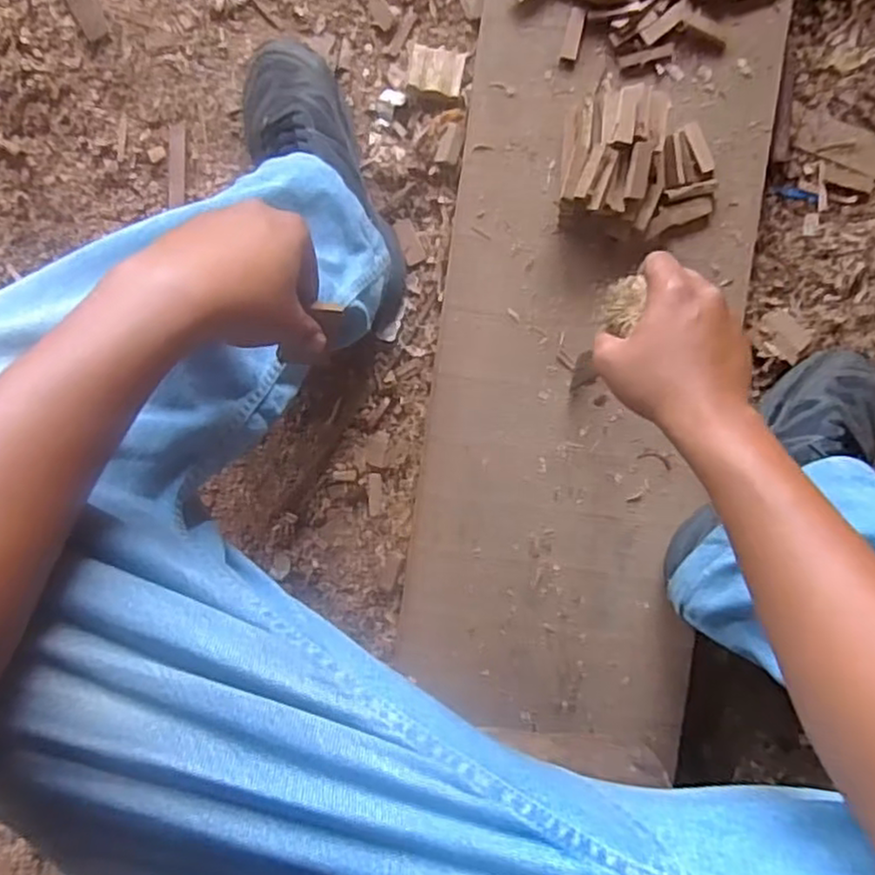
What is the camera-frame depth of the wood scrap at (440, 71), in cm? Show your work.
Opposite edges: (406, 66), (464, 77)
Physical span parallel to the image plane ~ 5.8 cm
Apparent span = sqrt((464 - 406)**2 + (77 - 66)**2) = 59 px
Focal length ~ 700 px
Distance = focal length * physical span / apparent span = 700 * 5.8 / 59 = 68.8 cm
